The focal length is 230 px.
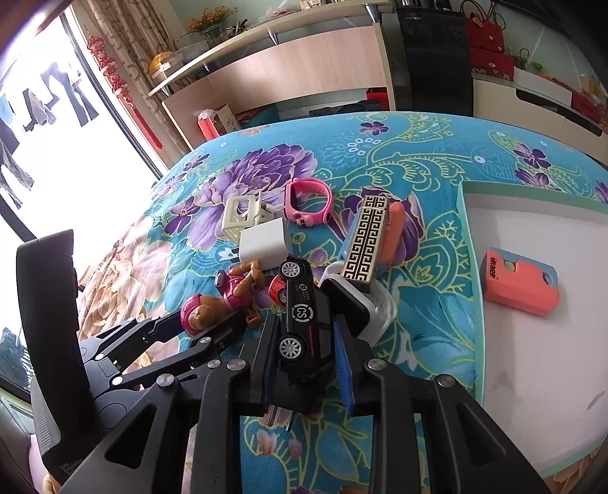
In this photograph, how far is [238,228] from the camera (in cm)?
22.3

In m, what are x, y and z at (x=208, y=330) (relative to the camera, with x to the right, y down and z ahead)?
(-0.063, 0.047, 0.143)

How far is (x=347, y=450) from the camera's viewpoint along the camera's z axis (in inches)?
4.14

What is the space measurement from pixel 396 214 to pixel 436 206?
55 millimetres

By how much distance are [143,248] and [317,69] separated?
4.478 ft

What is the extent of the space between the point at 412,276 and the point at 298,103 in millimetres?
1727

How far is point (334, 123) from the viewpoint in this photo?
33.5cm

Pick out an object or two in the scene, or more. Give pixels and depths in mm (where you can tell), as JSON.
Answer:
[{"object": "black toy car", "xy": [304, 315], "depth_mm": 113}, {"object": "teal-rimmed white tray", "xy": [524, 355]}, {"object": "salmon case", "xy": [520, 283]}, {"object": "black-and-gold patterned box", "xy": [364, 243], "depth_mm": 153}]

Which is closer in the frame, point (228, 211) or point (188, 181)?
point (228, 211)

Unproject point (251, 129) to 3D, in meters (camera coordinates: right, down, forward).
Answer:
(-0.113, -0.290, 0.444)

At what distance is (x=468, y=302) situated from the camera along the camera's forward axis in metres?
0.135

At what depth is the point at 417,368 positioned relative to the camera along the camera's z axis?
0.123 m

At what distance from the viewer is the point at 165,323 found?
156 mm

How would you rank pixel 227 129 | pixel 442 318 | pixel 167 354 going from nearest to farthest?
pixel 442 318 → pixel 167 354 → pixel 227 129

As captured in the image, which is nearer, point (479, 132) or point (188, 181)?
point (479, 132)

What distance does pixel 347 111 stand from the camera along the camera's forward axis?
0.875 meters

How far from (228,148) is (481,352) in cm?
49.6

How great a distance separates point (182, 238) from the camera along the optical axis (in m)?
0.285
